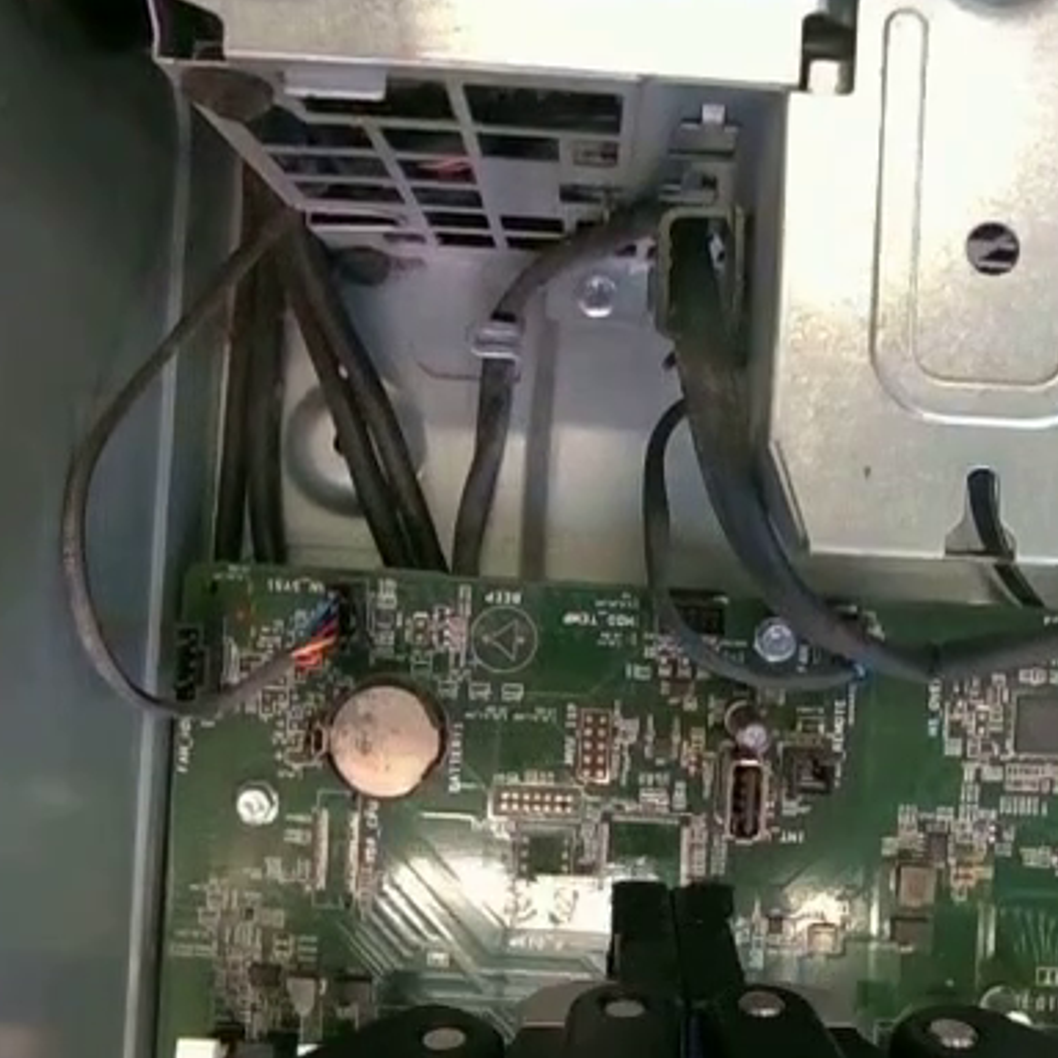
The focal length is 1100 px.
**Question:** Pushing the metal drive cage from its left side in the image, would it travel toward the edge or the middle of the photo?
**Answer:** The edge

**Question:** Which has fewer pixel columns between it and the image's right edge: the metal drive cage or the coin battery at (387, 731)?
**Answer:** The metal drive cage

**Question:** Would a student be correct in claiming the camera is closer to the metal drive cage than to the coin battery at (387, 731)?
**Answer:** Yes

**Question:** When painting this scene from back to front, would the metal drive cage be painted after the coin battery at (387, 731)?
**Answer:** Yes

